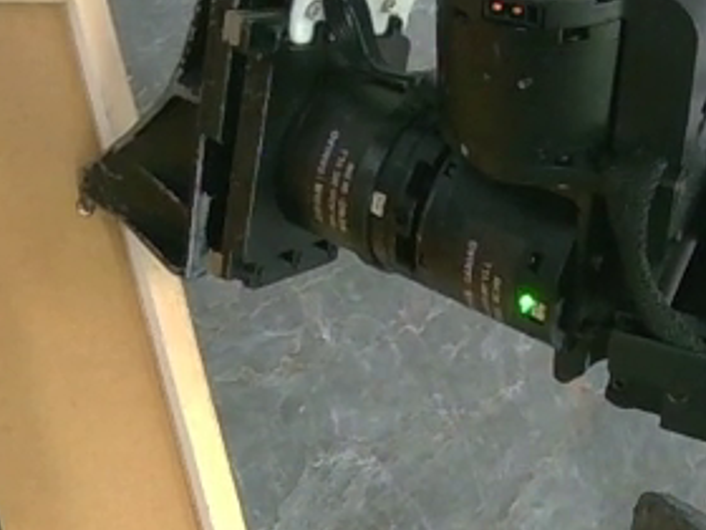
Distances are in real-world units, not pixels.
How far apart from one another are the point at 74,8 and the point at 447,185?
205mm

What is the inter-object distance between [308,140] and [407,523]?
244 millimetres

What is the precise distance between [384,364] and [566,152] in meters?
0.265

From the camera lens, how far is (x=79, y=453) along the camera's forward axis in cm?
40.6

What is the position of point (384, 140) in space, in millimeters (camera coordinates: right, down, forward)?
(9, -36, 334)

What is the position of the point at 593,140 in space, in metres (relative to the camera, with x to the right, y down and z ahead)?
(0.061, -0.031, 0.283)

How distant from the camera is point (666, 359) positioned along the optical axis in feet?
0.946

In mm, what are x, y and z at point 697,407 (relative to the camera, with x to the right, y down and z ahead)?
(92, 39, 292)

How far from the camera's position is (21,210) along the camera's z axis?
0.414 meters

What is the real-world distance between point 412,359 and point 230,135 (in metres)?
0.228

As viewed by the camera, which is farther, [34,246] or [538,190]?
[34,246]

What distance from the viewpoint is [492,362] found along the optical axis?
0.591 m

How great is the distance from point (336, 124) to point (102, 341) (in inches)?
5.68

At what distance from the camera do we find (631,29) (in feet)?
0.873

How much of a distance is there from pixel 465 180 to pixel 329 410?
0.683 ft

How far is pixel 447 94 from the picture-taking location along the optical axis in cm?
29.3

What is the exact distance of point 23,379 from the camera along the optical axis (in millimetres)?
397

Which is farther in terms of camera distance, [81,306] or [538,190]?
[81,306]

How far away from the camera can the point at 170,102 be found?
0.376m

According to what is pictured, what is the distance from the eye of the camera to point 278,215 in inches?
14.35
